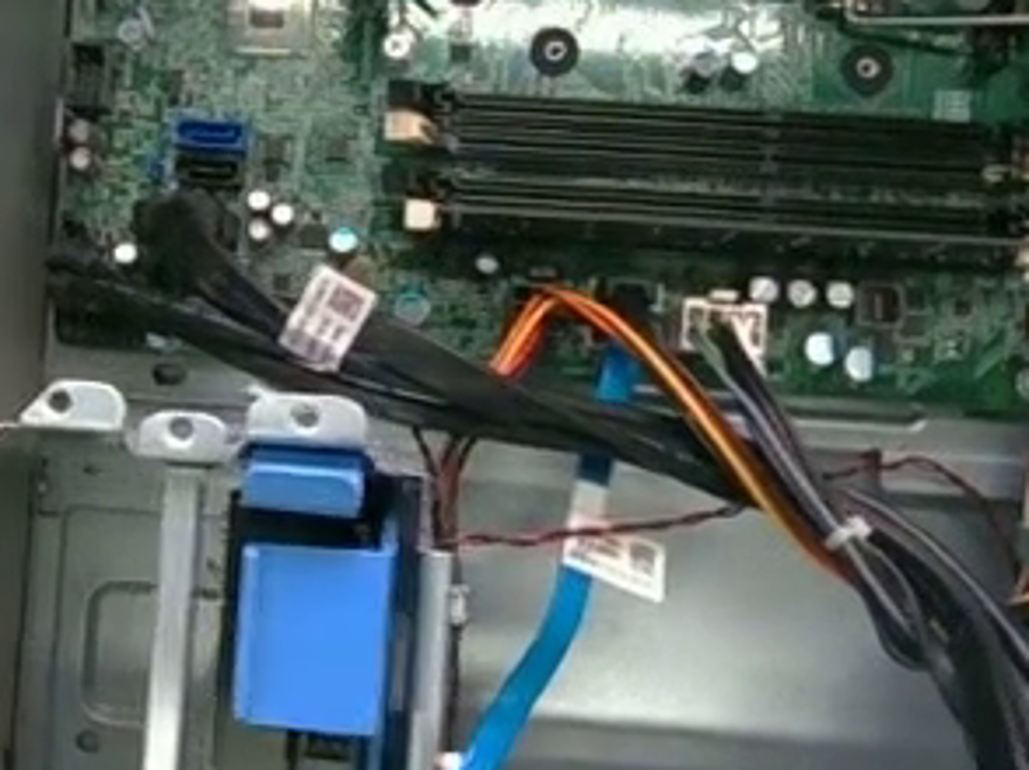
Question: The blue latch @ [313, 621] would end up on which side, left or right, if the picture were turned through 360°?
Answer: left

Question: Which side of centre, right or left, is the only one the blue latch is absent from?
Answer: right

